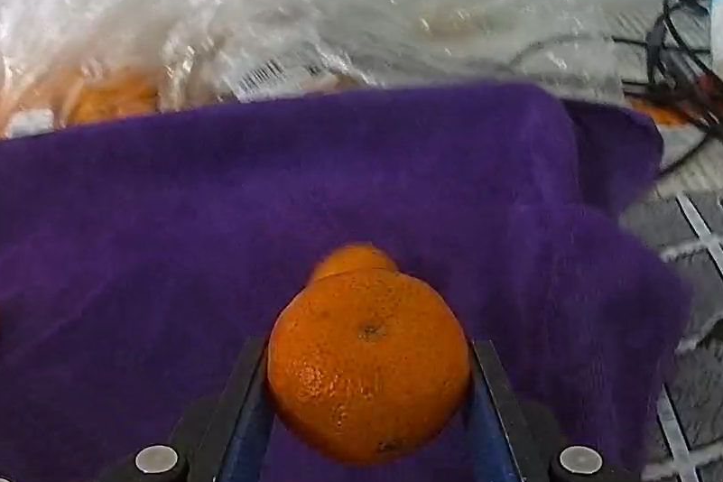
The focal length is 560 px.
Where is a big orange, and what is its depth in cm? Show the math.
Location: (369, 349)
Endpoints: (267, 377), (468, 355)
Size in pixels = sqrt((468 - 267)^2 + (377 - 355)^2) = 202 px
Real size: about 4.0 cm
Distance = focal length * real size / size in pixels = 560 * 4.0 / 202 = 11.1 cm
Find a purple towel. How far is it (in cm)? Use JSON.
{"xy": [129, 252], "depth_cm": 24.4}
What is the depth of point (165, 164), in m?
0.271
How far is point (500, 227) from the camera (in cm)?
20.9
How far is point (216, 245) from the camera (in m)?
0.236
